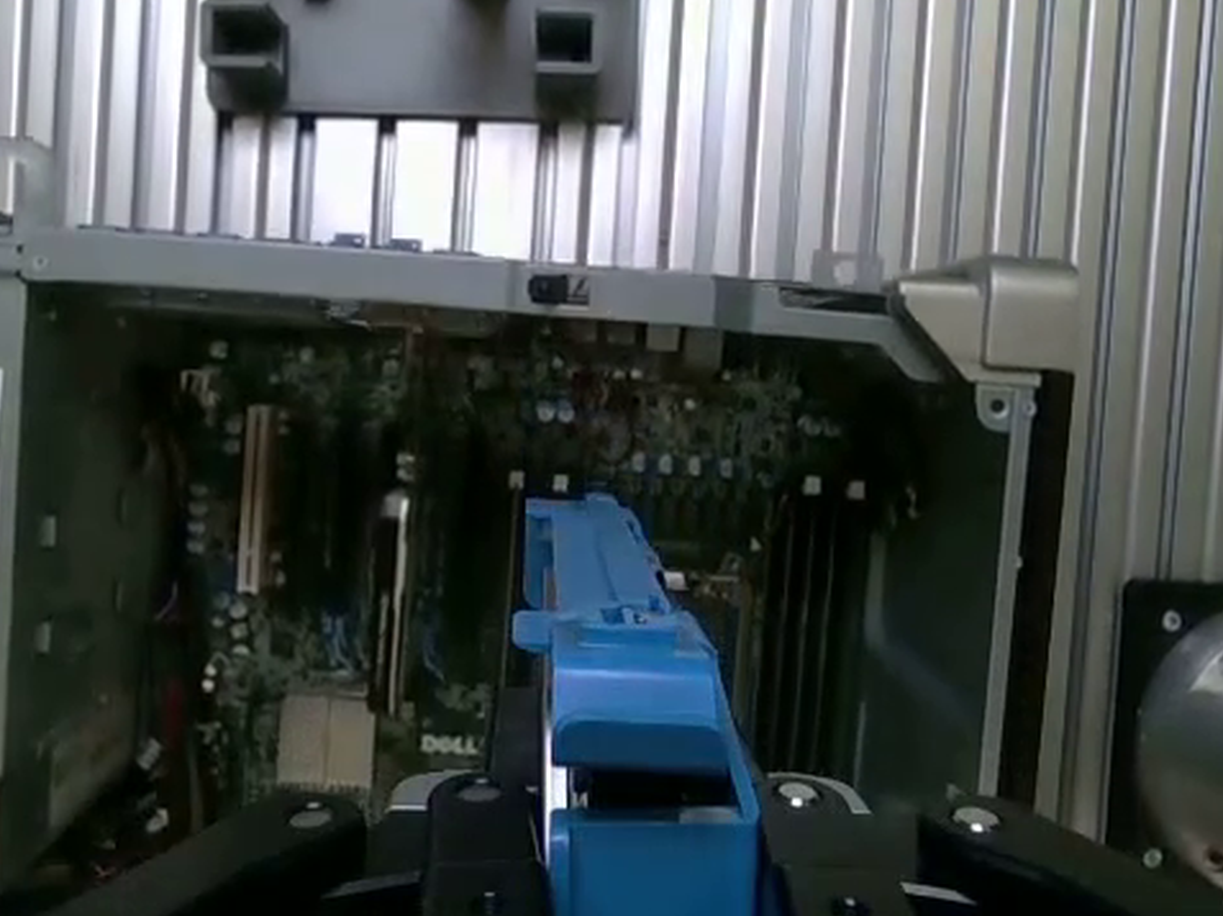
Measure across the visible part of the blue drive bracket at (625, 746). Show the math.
True size ≈ 2.0 cm
Opposite edges: (550, 758), (735, 730)
Apparent size = √((735 - 550)² + (758 - 730)²) = 187 px
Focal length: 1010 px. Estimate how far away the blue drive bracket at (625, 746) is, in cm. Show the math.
Depth = focal length · true size / apparent size = 1010 · 2.0 / 187 = 10.8 cm
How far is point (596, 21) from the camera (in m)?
0.445
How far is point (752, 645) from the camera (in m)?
0.476
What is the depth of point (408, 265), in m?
0.319
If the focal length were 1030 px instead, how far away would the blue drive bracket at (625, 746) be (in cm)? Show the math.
Depth = focal length · true size / apparent size = 1030 · 2.0 / 187 = 11.0 cm
